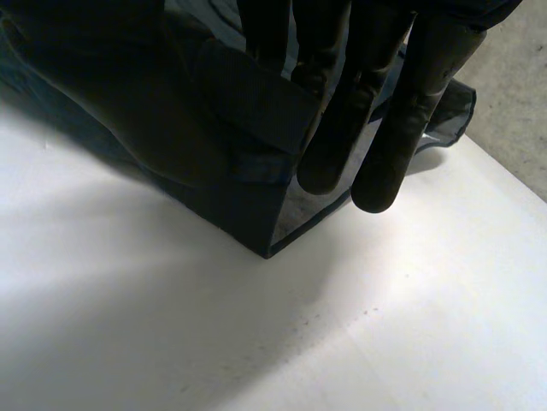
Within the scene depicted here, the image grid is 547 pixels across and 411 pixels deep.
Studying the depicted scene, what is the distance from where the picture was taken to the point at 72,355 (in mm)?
195

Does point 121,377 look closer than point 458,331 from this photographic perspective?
Yes

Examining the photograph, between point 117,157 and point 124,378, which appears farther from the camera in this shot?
point 117,157

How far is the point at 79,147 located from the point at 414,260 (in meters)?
0.320

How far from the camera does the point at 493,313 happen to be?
322 mm

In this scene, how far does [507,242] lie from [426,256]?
14.3 centimetres

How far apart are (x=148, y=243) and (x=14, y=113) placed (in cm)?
15.9

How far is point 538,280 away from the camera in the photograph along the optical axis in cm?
37.8

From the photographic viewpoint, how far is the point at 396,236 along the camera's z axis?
34.2cm

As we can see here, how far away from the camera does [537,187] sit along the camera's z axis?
20.46 inches

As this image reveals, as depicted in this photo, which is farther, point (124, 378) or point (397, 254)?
point (397, 254)

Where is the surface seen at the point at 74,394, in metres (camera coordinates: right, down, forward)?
(-0.109, 0.106, 0.185)

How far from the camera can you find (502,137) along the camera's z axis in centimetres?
54.4

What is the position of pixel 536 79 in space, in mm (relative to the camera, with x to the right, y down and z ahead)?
(402, -187, 505)

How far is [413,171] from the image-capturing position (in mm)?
429

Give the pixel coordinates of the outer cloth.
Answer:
(256, 205)

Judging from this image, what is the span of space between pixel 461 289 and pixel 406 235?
0.235ft

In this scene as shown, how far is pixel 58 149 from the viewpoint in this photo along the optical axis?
0.268 meters
